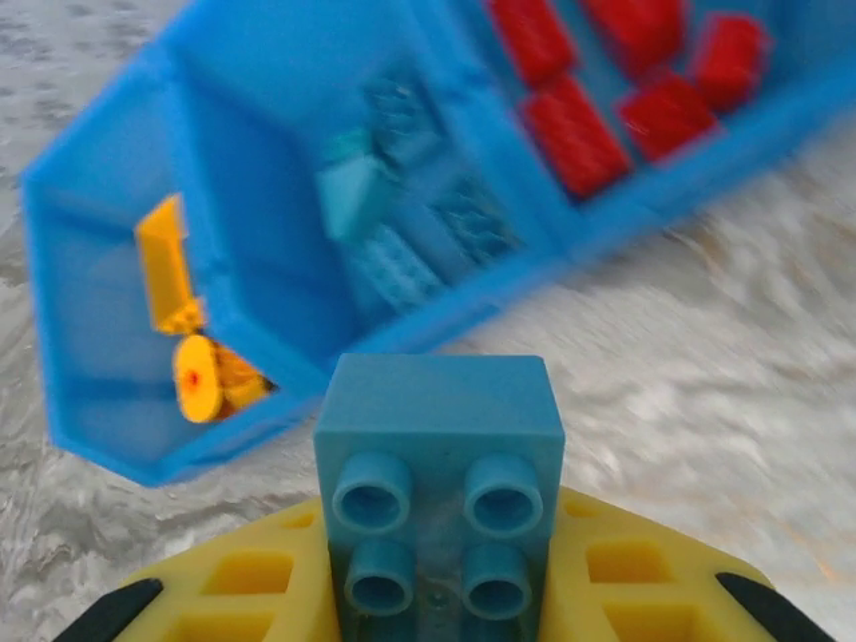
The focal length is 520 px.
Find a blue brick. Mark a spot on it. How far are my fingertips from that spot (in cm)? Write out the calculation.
Where the fingertips would meet: pixel (435, 519), depth ≈ 9.3 cm
Blue brick: pixel (438, 448), depth ≈ 6.4 cm
Forward = object depth - fingertip depth = 6.4 - 9.3 = -2.9 cm
Right of the fingertips ≈ 0.0 cm
Down from the fingertips ≈ -2.0 cm
Straight-line distance = √(forward² + right² + down²) = √((-2.9)² + 0.0² + (-2.0)²) = 3.5 cm
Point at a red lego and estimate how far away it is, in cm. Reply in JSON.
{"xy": [586, 157], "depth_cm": 27.6}
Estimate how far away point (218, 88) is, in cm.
34.8
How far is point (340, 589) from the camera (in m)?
0.073
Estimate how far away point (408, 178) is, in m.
0.347
